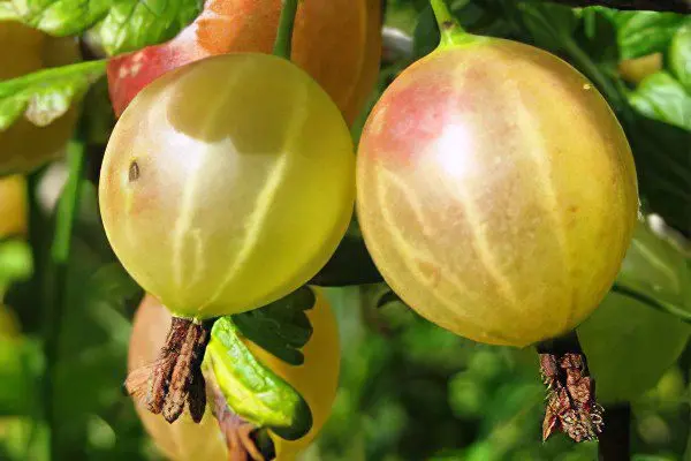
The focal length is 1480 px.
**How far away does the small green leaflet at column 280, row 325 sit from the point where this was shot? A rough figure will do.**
11 centimetres

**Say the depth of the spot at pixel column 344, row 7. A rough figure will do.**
10 centimetres

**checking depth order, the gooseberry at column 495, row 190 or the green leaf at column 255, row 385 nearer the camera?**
The gooseberry

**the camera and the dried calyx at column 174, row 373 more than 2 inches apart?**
Yes

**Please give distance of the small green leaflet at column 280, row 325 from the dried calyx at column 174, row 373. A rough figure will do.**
2 centimetres

